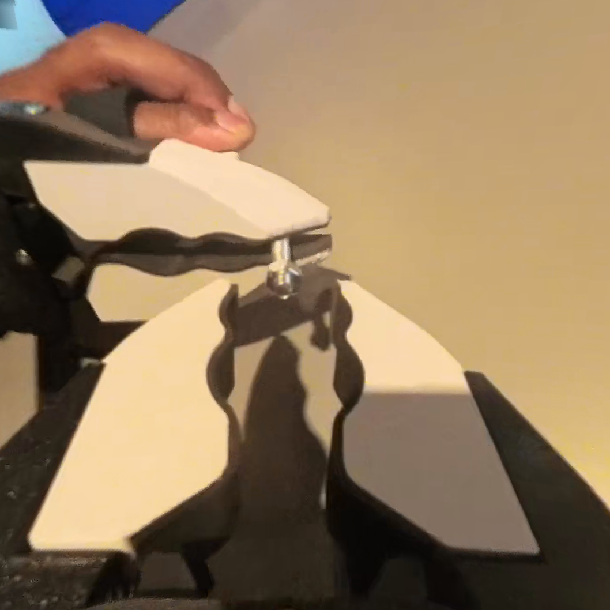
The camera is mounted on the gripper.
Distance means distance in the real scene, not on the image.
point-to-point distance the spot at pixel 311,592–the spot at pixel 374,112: 22.0 centimeters
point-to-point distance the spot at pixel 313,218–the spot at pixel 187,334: 6.3 centimeters
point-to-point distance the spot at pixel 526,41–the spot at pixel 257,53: 16.6 centimeters
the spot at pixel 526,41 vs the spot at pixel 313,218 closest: the spot at pixel 313,218
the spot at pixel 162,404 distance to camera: 8.0 centimeters
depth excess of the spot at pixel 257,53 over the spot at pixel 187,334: 21.4 centimeters
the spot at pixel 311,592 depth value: 15.5 centimeters
